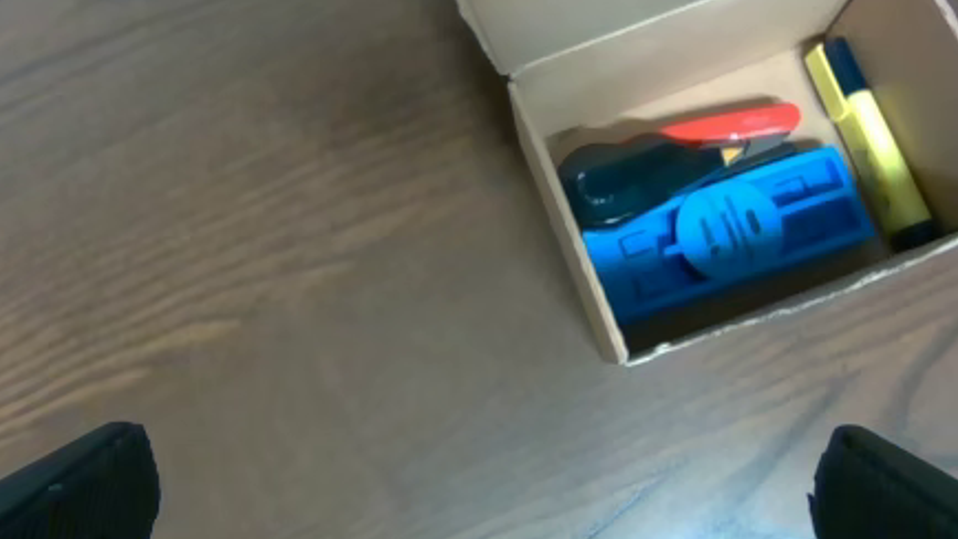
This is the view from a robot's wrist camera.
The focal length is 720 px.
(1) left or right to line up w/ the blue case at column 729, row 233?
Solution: Right.
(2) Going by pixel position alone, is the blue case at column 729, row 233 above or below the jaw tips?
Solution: Above.
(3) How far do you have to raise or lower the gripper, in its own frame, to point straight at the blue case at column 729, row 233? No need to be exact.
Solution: 10 cm down.
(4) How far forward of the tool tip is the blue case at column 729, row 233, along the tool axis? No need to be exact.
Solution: 26 cm.
